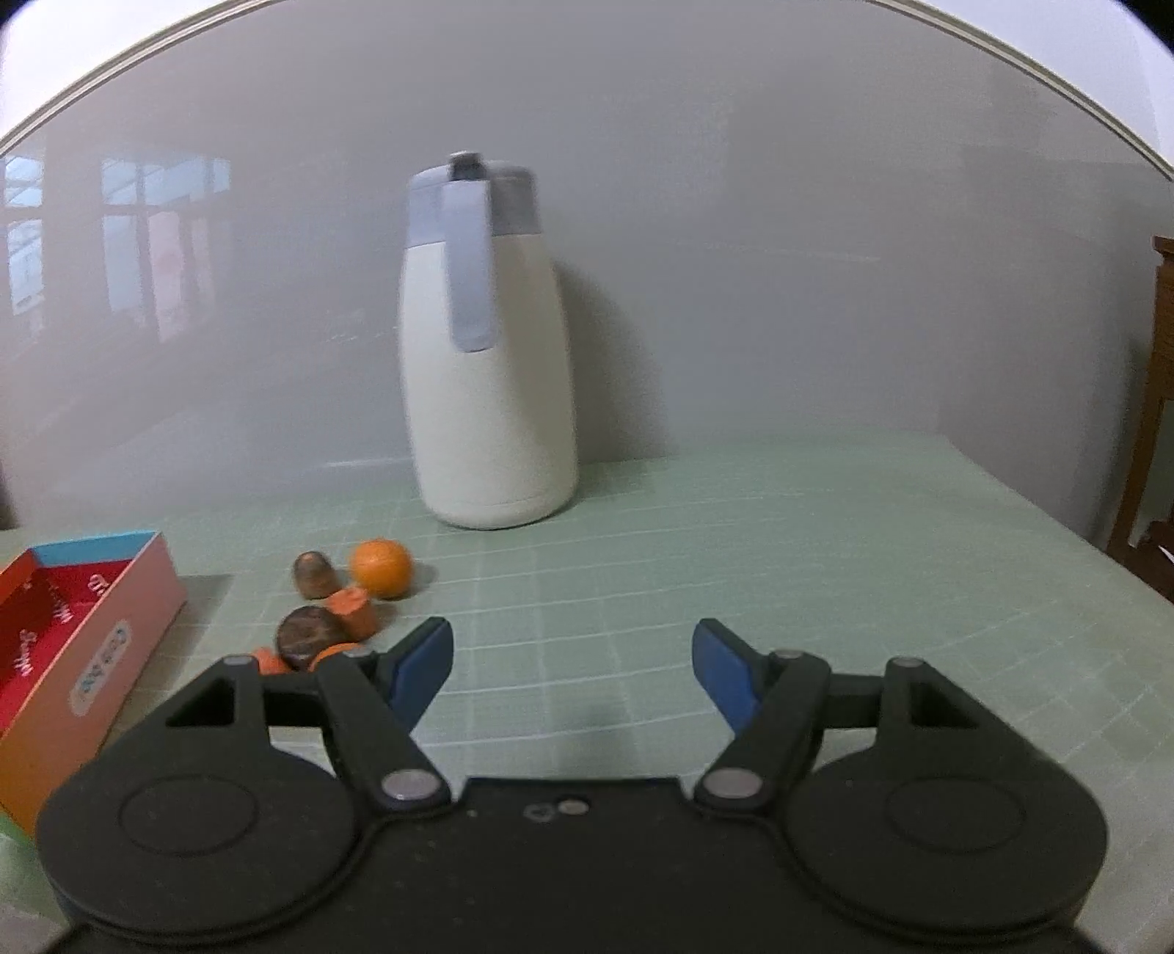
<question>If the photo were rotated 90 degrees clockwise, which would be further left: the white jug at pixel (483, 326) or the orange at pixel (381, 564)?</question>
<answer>the orange</answer>
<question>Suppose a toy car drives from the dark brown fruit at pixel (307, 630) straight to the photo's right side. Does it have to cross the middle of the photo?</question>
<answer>yes</answer>
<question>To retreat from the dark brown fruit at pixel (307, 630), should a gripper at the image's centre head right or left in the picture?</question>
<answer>right</answer>
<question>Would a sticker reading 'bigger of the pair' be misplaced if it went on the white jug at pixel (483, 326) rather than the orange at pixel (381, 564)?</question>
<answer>no</answer>
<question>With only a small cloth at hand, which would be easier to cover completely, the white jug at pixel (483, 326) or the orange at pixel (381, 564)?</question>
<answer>the orange</answer>
